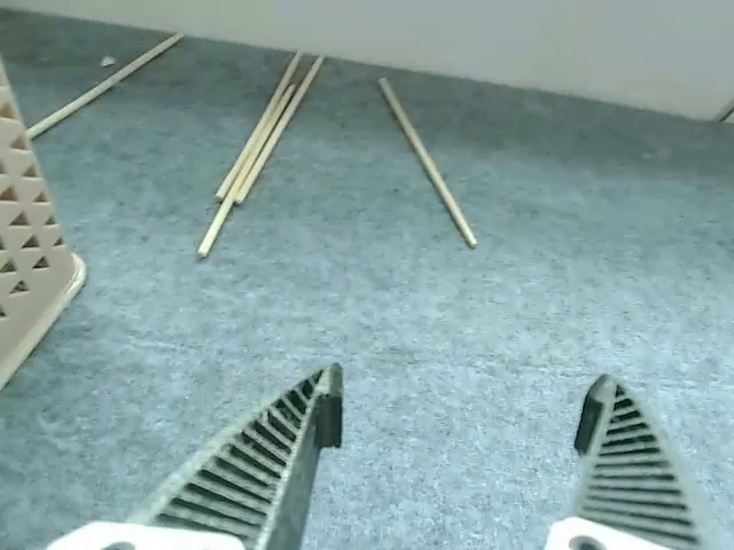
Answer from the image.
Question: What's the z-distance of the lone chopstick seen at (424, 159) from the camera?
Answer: roughly 16in

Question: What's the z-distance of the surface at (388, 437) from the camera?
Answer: roughly 10in

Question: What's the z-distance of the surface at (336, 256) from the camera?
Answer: roughly 13in

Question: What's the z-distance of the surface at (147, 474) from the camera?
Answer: roughly 10in

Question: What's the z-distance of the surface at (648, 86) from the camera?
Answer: roughly 21in

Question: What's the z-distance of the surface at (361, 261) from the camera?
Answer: roughly 13in

